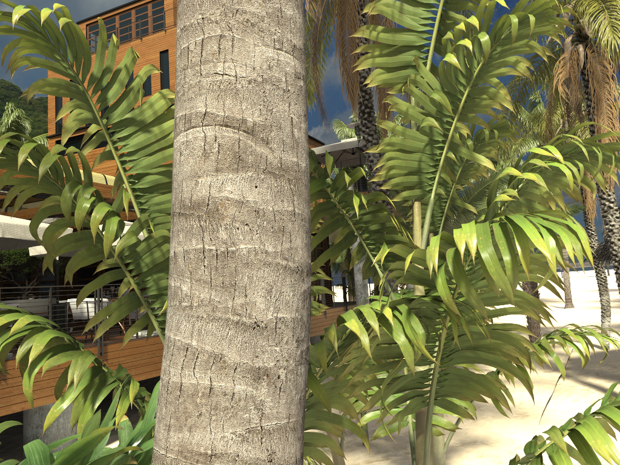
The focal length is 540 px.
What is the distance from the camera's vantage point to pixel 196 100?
1449mm

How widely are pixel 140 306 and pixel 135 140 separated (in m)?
0.90

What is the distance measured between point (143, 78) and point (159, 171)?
0.49 meters

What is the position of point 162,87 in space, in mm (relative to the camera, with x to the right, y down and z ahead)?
(-8015, -7326, 29186)

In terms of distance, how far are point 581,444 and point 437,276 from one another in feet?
4.18

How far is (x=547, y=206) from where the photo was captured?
3.71m

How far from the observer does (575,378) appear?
13378mm

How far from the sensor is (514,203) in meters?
3.47

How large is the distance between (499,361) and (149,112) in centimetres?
224

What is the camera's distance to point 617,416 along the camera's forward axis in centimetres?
234

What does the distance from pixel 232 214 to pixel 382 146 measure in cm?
192

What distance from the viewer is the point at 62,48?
267 centimetres

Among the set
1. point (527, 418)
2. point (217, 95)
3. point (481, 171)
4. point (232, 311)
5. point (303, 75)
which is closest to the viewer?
point (232, 311)

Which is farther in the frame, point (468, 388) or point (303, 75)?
point (468, 388)

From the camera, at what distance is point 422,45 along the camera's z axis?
10.9ft

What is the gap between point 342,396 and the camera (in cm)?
301

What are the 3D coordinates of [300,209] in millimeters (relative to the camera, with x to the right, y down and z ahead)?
(-26, -36, 1465)

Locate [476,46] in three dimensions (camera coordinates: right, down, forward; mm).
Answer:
(993, -1051, 3207)

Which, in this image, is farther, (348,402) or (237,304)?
(348,402)

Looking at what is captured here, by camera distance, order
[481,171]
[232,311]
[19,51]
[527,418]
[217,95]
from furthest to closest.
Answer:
1. [527,418]
2. [481,171]
3. [19,51]
4. [217,95]
5. [232,311]

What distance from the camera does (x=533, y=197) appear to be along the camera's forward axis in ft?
12.0

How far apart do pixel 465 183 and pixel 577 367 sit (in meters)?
11.6
